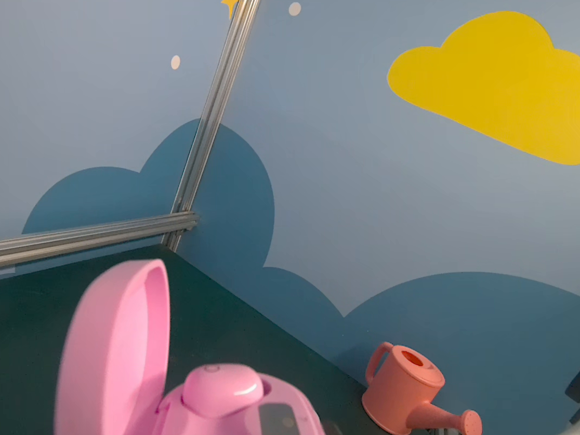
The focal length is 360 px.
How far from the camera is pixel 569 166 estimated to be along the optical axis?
661 millimetres

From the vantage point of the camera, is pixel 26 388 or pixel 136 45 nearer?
pixel 26 388

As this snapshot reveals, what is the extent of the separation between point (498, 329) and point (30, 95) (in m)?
0.83

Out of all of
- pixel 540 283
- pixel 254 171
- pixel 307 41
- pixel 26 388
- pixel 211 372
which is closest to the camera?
pixel 211 372

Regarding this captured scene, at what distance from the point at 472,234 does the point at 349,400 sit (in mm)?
355

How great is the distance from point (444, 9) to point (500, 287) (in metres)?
0.45

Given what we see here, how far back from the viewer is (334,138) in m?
0.75

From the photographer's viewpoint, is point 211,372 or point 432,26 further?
point 432,26

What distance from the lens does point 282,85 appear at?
2.533 feet

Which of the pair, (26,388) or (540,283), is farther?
(540,283)

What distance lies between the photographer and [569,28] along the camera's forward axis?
2.114 feet

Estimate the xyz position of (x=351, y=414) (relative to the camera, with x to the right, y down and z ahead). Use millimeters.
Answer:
(102, 325, 656)

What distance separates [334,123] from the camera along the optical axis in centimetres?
75.1

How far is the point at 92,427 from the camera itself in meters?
0.06

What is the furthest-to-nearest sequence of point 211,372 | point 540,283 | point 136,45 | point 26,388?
point 540,283 → point 136,45 → point 26,388 → point 211,372

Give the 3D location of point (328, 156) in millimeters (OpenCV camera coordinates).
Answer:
(70, -112, 761)

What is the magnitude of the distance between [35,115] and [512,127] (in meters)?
0.74

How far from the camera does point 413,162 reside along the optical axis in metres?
0.72

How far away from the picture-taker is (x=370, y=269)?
760mm

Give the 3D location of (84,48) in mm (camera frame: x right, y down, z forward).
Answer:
(-302, -231, 495)

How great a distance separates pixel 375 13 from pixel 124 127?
496 millimetres

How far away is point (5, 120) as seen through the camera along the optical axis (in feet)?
1.43

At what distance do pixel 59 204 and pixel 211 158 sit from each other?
1.181 feet
